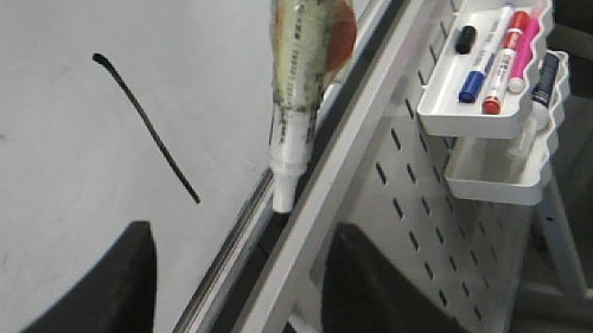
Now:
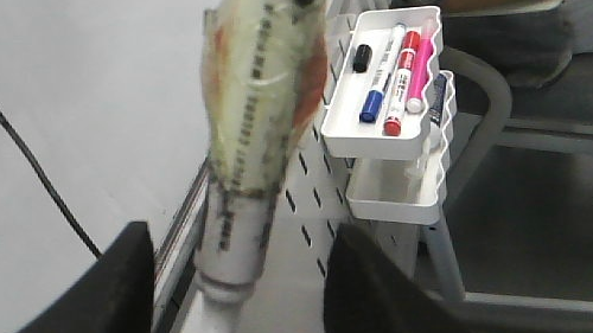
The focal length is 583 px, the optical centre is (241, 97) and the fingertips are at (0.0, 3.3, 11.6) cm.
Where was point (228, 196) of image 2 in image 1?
[284, 110]
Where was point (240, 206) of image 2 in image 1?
[291, 116]
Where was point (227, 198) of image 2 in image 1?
[283, 112]
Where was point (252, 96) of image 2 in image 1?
[295, 50]
